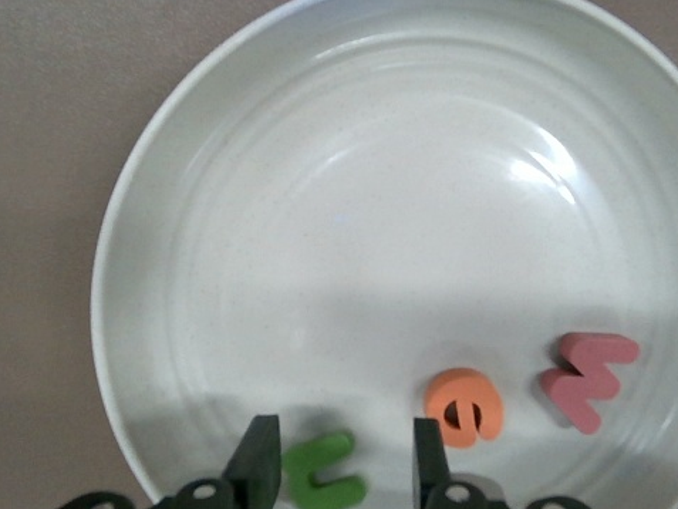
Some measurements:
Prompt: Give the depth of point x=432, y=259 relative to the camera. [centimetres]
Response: 17.7

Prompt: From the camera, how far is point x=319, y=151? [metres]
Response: 0.172

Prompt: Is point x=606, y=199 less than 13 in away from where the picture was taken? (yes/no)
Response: yes

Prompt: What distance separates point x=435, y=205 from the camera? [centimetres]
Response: 17.4

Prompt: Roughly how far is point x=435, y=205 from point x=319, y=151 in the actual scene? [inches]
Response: 1.6

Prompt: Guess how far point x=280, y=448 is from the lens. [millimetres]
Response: 170

